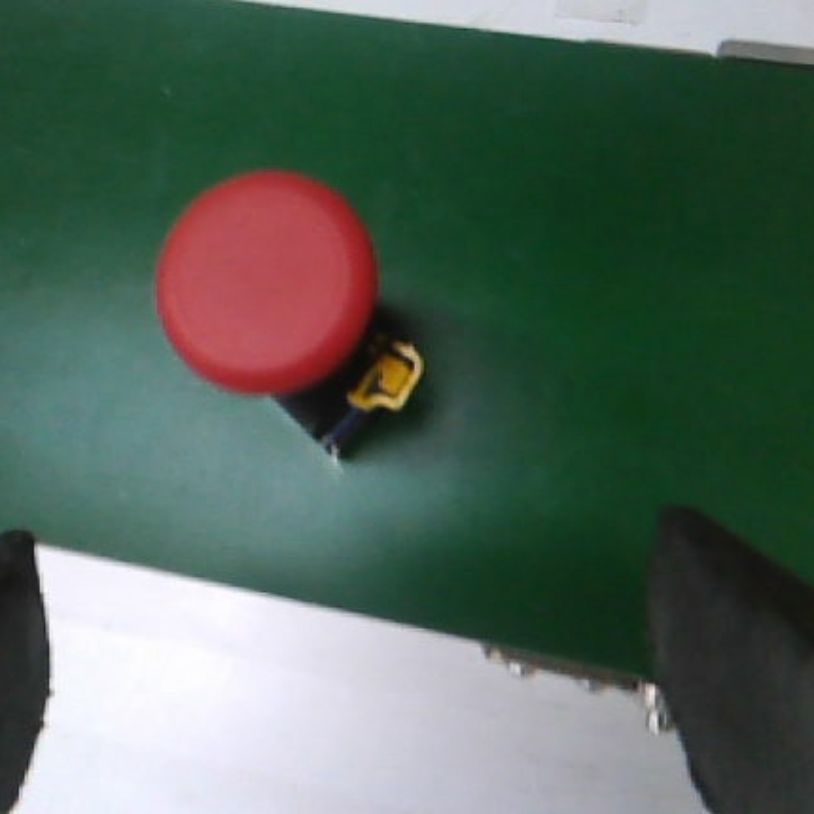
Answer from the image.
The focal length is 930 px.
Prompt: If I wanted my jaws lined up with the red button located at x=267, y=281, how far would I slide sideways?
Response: left by 0.015m

